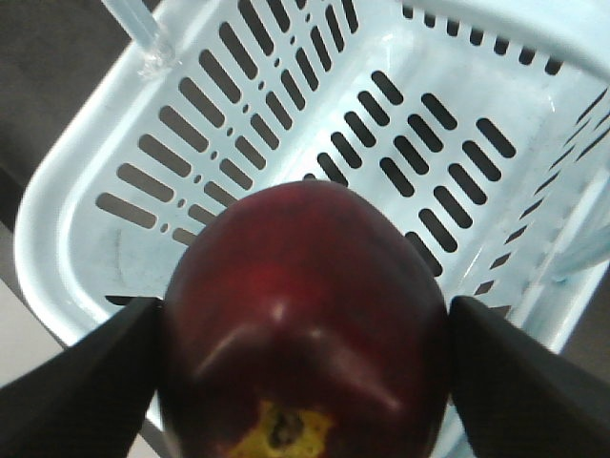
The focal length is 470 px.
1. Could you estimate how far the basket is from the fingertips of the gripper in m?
0.236 m
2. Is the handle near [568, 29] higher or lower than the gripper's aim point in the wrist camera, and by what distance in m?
Up 0.072 m
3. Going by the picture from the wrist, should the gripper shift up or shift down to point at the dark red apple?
Up
